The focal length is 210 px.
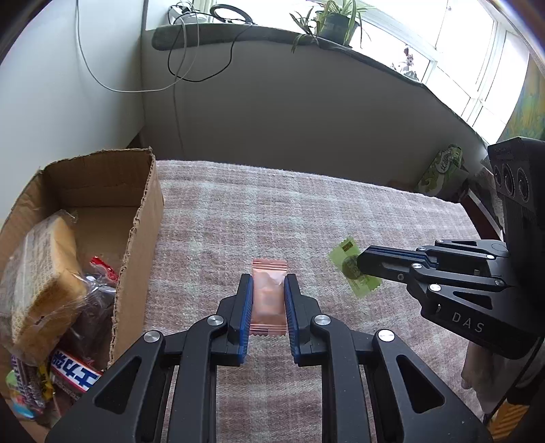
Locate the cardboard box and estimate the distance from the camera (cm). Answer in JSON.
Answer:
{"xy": [136, 245], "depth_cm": 10.3}

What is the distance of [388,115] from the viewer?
53.9cm

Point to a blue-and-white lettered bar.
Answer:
(77,375)

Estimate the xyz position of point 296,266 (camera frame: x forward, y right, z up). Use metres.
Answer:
(0.179, 0.025, -0.035)

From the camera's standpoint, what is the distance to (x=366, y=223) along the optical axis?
0.230 metres

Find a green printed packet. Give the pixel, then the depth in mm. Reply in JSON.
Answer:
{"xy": [366, 282], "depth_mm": 148}

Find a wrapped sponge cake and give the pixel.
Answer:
(41, 272)

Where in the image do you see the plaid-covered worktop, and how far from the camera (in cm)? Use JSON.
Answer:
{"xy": [306, 211], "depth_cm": 22.3}

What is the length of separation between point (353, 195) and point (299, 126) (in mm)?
414

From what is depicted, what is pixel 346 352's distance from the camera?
59 mm

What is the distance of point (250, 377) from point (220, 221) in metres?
0.137

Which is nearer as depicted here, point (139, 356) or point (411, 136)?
point (139, 356)

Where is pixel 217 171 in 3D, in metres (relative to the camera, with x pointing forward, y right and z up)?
(0.235, -0.060, 0.064)

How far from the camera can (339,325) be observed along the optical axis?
0.073 meters

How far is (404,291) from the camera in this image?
0.590 ft

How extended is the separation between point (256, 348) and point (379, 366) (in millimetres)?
98

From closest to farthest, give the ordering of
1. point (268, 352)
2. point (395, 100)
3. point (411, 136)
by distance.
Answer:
point (268, 352), point (395, 100), point (411, 136)

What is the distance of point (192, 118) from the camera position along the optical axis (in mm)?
524

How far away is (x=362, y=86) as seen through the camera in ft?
1.541

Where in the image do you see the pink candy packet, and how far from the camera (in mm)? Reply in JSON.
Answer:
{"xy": [268, 296], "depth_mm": 113}

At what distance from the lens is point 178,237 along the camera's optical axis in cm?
17.4

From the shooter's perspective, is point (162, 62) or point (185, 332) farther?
point (162, 62)

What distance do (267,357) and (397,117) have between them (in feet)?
2.500
